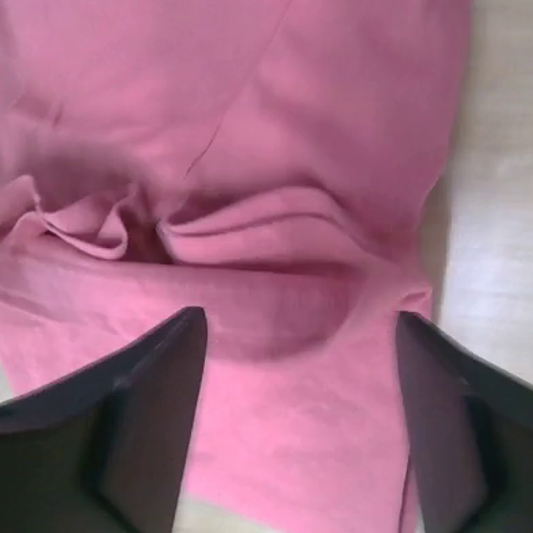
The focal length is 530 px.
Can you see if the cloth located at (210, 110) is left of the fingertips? yep
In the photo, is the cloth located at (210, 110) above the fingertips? yep
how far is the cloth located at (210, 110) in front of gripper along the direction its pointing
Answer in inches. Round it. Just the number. 4
